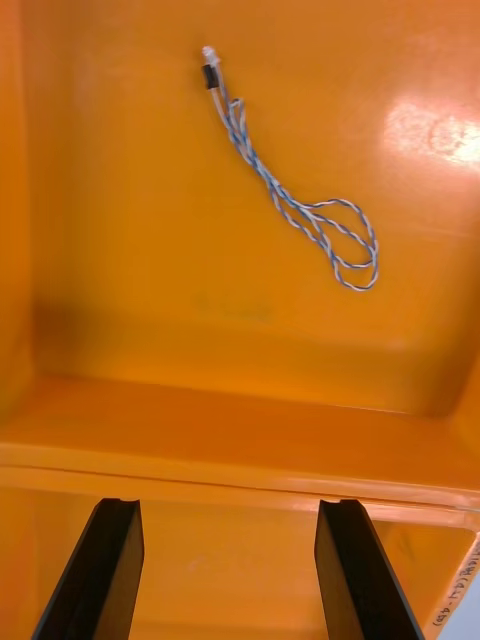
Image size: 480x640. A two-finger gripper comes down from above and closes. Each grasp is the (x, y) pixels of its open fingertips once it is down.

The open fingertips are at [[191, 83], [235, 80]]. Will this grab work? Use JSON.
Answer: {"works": true}

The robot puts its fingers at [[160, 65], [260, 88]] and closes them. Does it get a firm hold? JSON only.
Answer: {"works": true}

